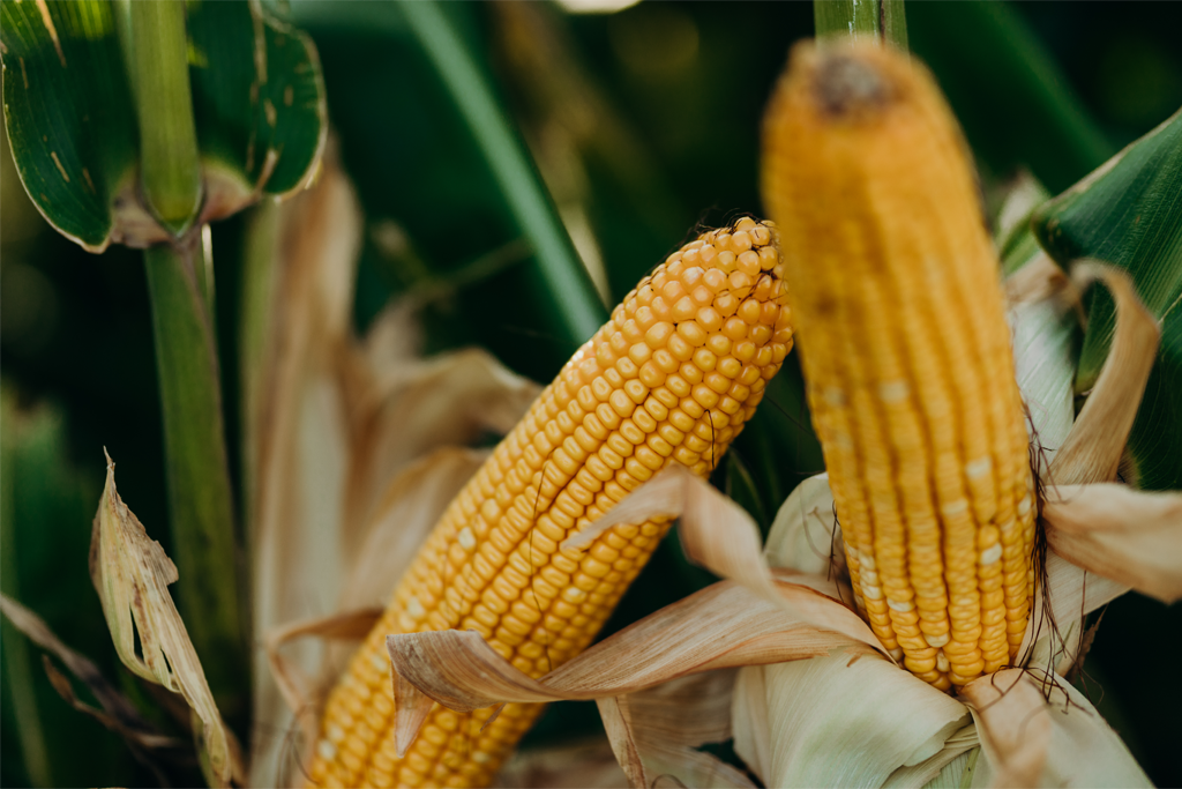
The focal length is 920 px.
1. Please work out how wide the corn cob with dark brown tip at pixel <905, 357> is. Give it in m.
0.040 m
